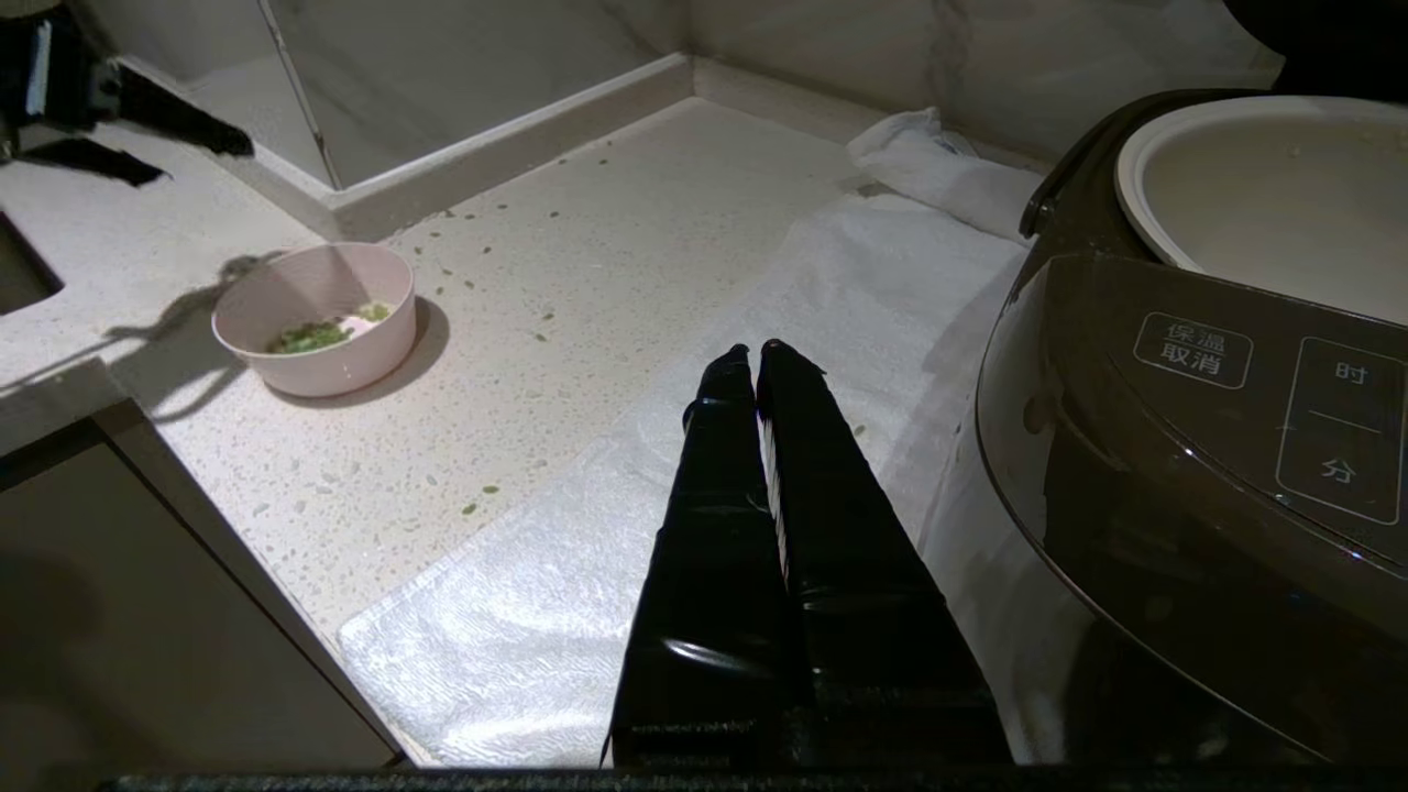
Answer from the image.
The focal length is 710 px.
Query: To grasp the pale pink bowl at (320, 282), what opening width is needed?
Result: The breadth of the pale pink bowl at (320, 282) is about 11.9 centimeters.
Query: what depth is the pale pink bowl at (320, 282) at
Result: Looking through the camera, the pale pink bowl at (320, 282) is about 49.5 centimeters away.
